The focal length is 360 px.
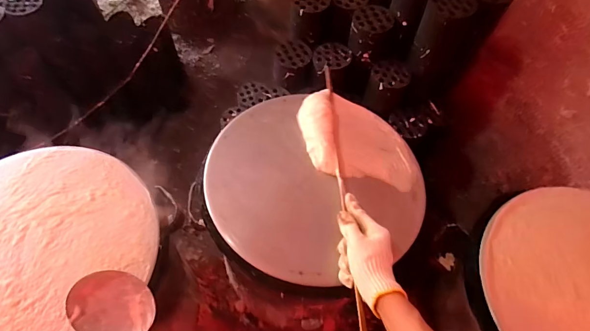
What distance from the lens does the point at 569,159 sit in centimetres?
108.5

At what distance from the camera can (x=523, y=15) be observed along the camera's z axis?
3.323ft

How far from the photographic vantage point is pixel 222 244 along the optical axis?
0.554 meters

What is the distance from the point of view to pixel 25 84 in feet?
3.165

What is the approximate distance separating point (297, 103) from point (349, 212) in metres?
0.263

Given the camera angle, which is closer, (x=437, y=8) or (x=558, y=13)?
(x=437, y=8)

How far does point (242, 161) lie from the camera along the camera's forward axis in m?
0.641

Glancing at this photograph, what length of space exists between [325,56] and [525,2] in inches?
21.46

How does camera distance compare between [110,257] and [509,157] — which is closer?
[110,257]

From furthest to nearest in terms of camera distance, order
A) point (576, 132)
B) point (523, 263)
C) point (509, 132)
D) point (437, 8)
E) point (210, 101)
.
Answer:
1. point (210, 101)
2. point (509, 132)
3. point (576, 132)
4. point (437, 8)
5. point (523, 263)

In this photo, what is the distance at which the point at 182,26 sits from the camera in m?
1.820

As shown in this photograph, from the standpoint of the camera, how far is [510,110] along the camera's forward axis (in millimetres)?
1165

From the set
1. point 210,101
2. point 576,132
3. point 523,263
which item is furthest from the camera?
point 210,101

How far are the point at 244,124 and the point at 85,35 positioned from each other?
0.796 meters

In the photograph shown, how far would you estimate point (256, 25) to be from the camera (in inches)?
81.03

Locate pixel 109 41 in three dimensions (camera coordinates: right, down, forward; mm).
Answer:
(-630, -419, 1192)

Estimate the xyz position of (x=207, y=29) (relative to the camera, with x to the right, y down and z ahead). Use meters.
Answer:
(-0.455, -0.698, 1.850)

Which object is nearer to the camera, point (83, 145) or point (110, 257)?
point (110, 257)

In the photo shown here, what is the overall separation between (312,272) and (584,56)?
90.6 centimetres

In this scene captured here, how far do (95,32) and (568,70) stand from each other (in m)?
1.378

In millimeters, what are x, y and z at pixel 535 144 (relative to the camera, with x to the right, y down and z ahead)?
(734, -61, 1153)

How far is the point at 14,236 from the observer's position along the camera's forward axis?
52.6cm

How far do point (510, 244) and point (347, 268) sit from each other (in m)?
0.296
